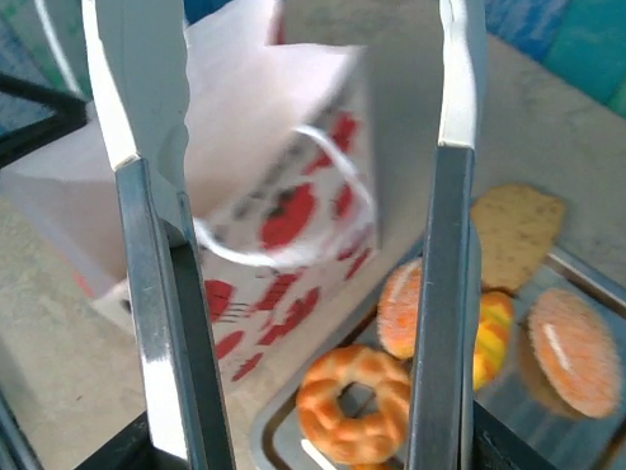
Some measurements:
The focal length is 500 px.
If the gripper moves 10 cm forward, will its fingertips overshoot the metal tray at 592,451?
A) Yes B) No

B

If the brown slice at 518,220 were slid to the orange pastry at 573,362, which way would it move in the image, down or up?
A) up B) down

B

which way from the jaws is the brown slice in the image, right or left?
A) right B) left

A

which way from the jaws is the metal tray at 592,451 in the image, right or left?
A) right B) left

A

Should the orange pastry be moved right or left so that it lands in the horizontal middle of the photo?
A) right B) left

B

Picture-wise, does getting the metal tray at 592,451 to the brown slice require moving it down or up?
A) up B) down

A

Would going 50 cm forward leave the gripper's fingertips short of the brown slice?
A) No B) Yes

A

